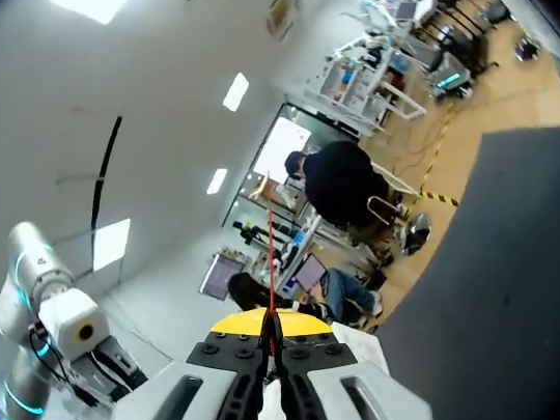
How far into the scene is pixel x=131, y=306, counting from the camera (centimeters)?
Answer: around 228.5 centimeters
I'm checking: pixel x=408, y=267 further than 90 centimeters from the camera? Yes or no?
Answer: yes
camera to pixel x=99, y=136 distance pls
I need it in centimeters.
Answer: around 127.8 centimeters
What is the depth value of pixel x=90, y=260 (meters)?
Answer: around 1.734 meters
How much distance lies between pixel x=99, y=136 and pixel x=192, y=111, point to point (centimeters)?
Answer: around 137.7 centimeters
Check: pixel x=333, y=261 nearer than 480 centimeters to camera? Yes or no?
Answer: yes
